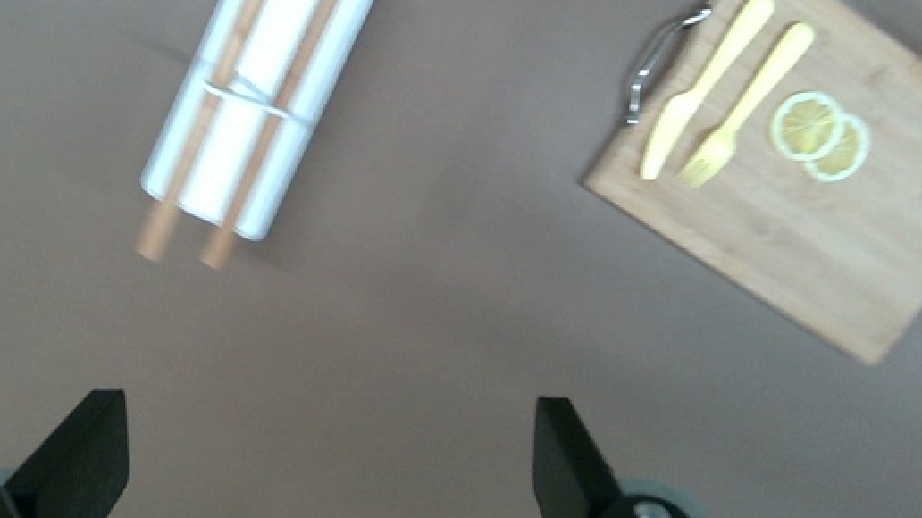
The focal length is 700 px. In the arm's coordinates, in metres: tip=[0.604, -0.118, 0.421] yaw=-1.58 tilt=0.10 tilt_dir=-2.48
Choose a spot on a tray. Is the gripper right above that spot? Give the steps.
Tray: pixel (261, 77)
Spot straight below the gripper: (331, 165)
Gap right in the image ≈ -0.054 m
Gap up in the image ≈ 0.074 m
Image right, in the arm's axes = (cos(yaw), sin(yaw)) = (cos(-1.58), sin(-1.58)) = (-0.009, -1.000)
Image up, in the arm's axes = (-sin(yaw), cos(yaw)) = (1.000, -0.009)
Move = gap right × image right + gap up × image up = -0.054 × (-0.009, -1.000) + 0.074 × (1.000, -0.009) = (0.074, 0.053) m
Goal = tip + move = (0.604, -0.118) + (0.074, 0.053) = (0.678, -0.065) m
Length of the move = √(0.074² + 0.053²) = 0.091 m
Lined up (within 0.02 m)? 0.091 ≥ 0.02, so no
